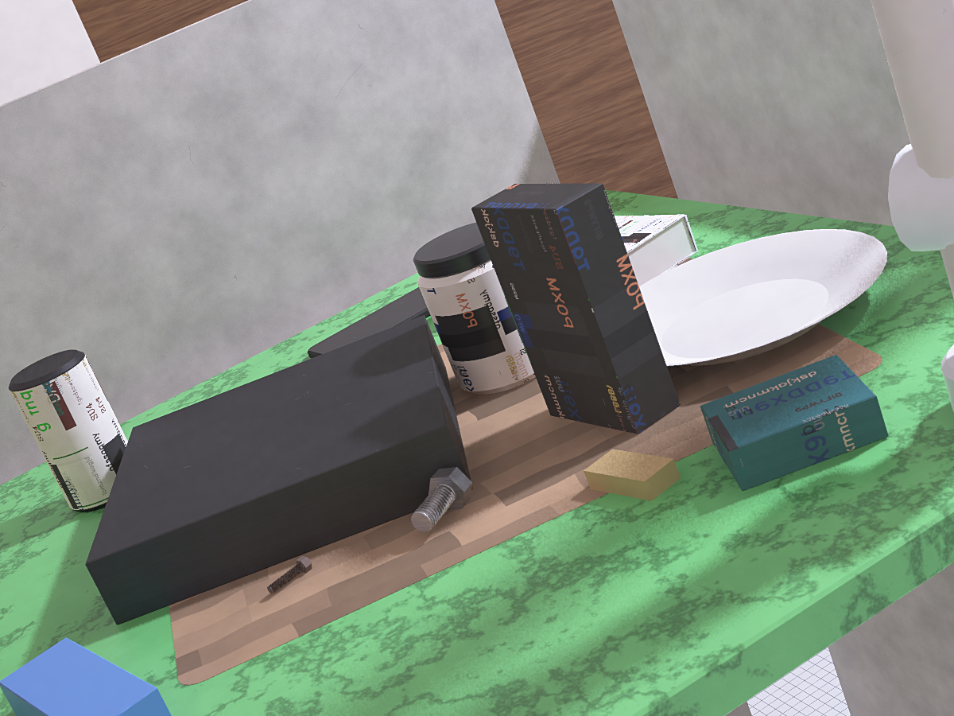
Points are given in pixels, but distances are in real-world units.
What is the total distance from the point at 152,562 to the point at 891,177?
0.534 m

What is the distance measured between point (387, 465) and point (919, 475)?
34.9cm

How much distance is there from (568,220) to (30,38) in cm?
248.3

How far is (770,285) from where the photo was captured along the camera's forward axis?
44.99 inches

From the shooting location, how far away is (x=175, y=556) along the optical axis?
3.298 ft

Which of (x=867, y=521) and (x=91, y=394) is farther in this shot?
(x=91, y=394)

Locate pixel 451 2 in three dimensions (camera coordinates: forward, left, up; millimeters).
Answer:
(1601, 27, 376)

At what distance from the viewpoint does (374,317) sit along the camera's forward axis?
1.427m

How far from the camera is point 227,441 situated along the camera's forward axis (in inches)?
44.14

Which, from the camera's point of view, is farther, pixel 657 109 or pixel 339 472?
pixel 657 109

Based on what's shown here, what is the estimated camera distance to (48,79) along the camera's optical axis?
10.427ft

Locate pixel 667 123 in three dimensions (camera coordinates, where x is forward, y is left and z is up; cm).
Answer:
(162.2, -20.4, 25.1)

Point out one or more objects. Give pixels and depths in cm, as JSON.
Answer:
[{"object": "box", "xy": [793, 422], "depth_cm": 86.6}]

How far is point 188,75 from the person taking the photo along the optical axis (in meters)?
1.495

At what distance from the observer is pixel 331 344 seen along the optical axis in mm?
1397

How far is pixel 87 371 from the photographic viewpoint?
1226mm

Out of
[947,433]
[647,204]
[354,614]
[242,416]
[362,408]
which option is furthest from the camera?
[647,204]

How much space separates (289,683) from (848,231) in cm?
54.8
